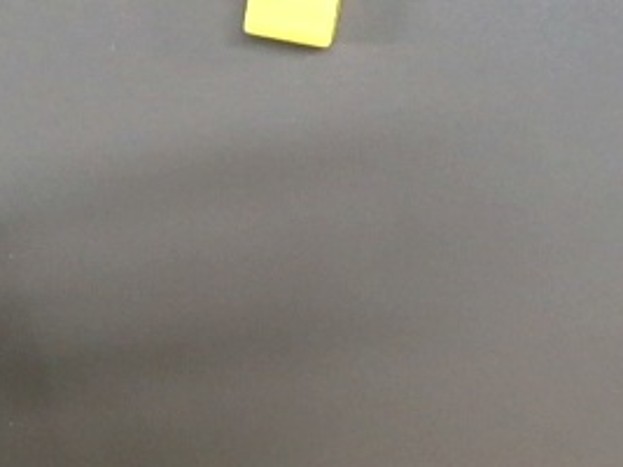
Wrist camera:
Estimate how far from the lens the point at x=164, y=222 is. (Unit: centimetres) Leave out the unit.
60.4
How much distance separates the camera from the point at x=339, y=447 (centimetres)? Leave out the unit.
63.5
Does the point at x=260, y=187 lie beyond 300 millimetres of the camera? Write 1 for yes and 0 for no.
1
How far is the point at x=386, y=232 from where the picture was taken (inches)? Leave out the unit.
23.4
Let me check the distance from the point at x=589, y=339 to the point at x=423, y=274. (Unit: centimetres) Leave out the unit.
12.1
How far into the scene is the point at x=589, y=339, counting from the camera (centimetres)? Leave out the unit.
60.1
